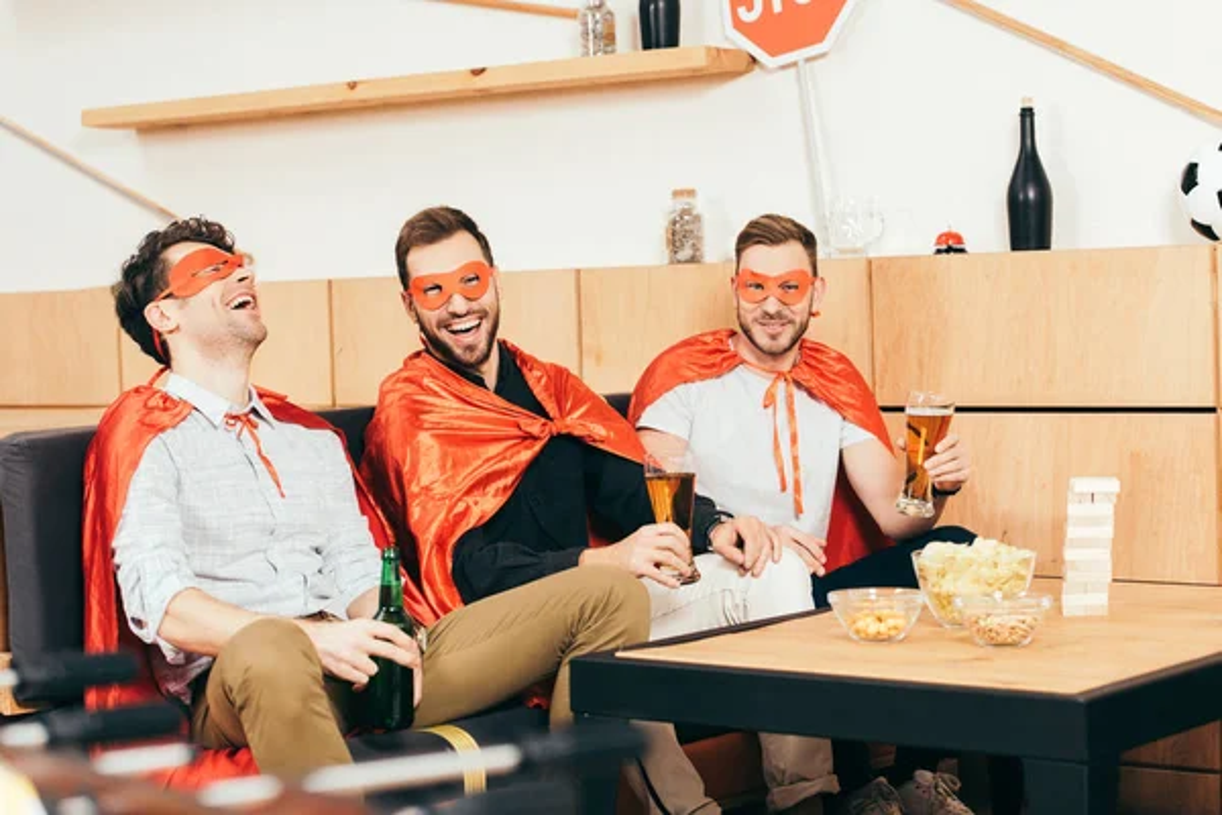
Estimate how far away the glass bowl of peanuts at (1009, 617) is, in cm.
279.3
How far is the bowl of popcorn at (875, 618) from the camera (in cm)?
291.6
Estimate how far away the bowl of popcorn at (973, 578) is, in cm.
296.9
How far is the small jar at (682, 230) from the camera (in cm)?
483.6
